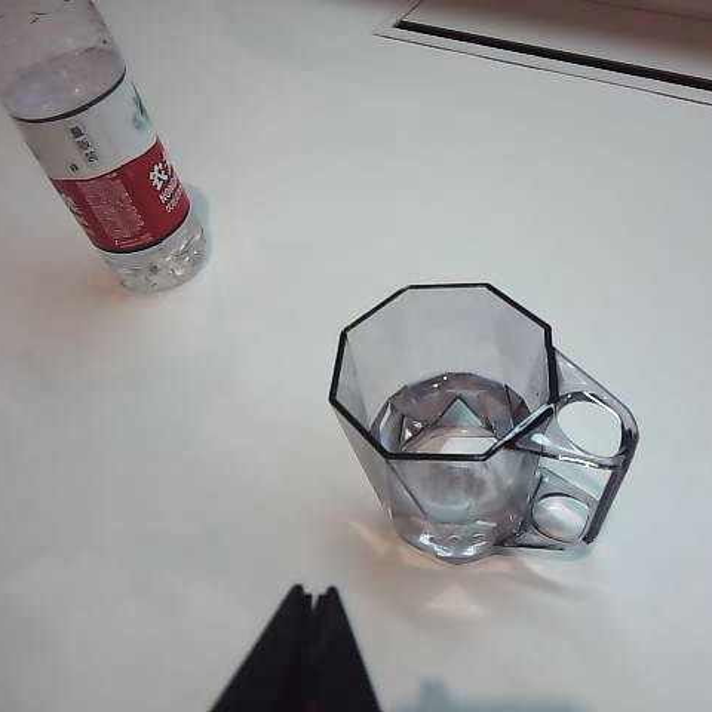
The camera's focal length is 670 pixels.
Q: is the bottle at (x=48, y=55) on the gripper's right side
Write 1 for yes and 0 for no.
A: 0
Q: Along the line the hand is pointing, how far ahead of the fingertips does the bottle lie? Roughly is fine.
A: 27 cm.
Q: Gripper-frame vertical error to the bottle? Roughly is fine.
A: Up: 4 cm.
